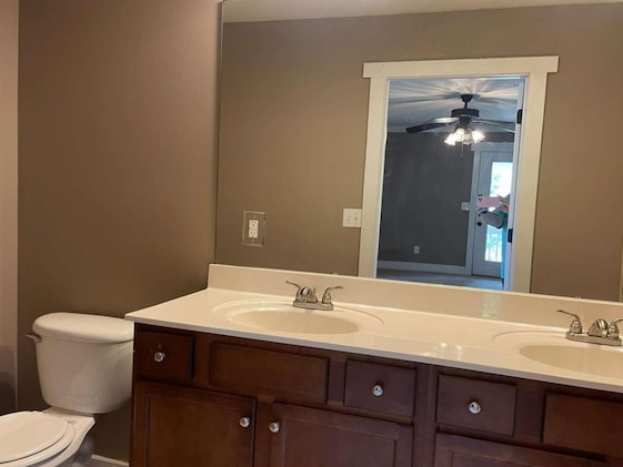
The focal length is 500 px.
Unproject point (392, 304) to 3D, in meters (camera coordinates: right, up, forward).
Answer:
(0.29, -0.26, 1.79)

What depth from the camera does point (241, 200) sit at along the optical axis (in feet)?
6.41

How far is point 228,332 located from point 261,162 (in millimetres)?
769

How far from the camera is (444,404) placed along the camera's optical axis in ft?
4.15

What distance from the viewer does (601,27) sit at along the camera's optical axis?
62.8 inches

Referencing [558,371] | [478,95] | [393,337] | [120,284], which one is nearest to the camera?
[558,371]

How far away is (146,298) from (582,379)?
1.60m

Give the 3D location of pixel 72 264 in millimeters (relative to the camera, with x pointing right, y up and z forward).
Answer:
(-1034, -135, 2147)

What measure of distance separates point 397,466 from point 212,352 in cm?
60

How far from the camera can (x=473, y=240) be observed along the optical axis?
5.63ft

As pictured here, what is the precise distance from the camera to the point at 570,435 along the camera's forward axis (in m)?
1.17

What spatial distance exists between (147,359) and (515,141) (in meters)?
1.38

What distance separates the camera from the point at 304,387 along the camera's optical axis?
1.38 m

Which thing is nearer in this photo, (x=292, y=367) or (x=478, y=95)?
(x=292, y=367)

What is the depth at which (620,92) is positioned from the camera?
1.58 metres

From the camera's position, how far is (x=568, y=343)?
149cm

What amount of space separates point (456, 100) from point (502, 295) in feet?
2.23

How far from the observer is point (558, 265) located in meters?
1.65

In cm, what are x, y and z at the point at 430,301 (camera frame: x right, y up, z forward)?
(42, -24, 175)

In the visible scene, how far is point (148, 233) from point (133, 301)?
30 cm

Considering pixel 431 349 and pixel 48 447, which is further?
pixel 48 447

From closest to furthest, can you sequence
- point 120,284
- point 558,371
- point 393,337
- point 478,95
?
point 558,371, point 393,337, point 478,95, point 120,284

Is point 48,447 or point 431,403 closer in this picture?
point 431,403
